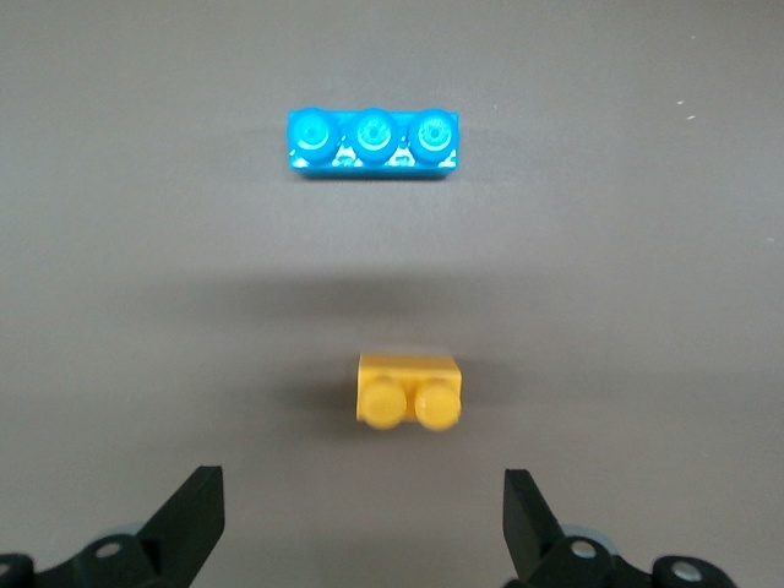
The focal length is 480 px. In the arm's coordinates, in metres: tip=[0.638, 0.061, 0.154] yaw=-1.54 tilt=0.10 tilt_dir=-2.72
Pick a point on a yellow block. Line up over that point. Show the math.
Yellow block: pixel (398, 386)
Going straight down, the gripper lands at: (370, 361)
Offset right in the image ≈ 0.017 m
Offset up in the image ≈ -0.010 m
Image right, in the arm's axes = (cos(yaw), sin(yaw)) = (cos(-1.54), sin(-1.54)) = (0.031, -1.000)
Image up, in the arm's axes = (-sin(yaw), cos(yaw)) = (1.000, 0.031)
Move = offset right × image right + offset up × image up = 0.017 × (0.031, -1.000) + (-0.010) × (1.000, 0.031) = (-0.009, -0.017) m
Target = tip + move = (0.638, 0.061) + (-0.009, -0.017) = (0.629, 0.044) m
Length of the move = √((-0.009)² + (-0.017)²) = 0.019 m
Lined up before moving (within 0.02 m)? 0.019 < 0.02, so yes
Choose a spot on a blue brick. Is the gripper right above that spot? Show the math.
Blue brick: pixel (374, 141)
Going straight down, the gripper lands at: (370, 361)
Offset right in the image ≈ 0.006 m
Offset up in the image ≈ 0.128 m
Image right, in the arm's axes = (cos(yaw), sin(yaw)) = (cos(-1.54), sin(-1.54)) = (0.031, -1.000)
Image up, in the arm's axes = (-sin(yaw), cos(yaw)) = (1.000, 0.031)
Move = offset right × image right + offset up × image up = 0.006 × (0.031, -1.000) + 0.128 × (1.000, 0.031) = (0.128, -0.002) m
Target = tip + move = (0.638, 0.061) + (0.128, -0.002) = (0.766, 0.059) m
Length of the move = √(0.128² + (-0.002)²) = 0.128 m
Lined up (within 0.02 m)? 0.128 ≥ 0.02, so no
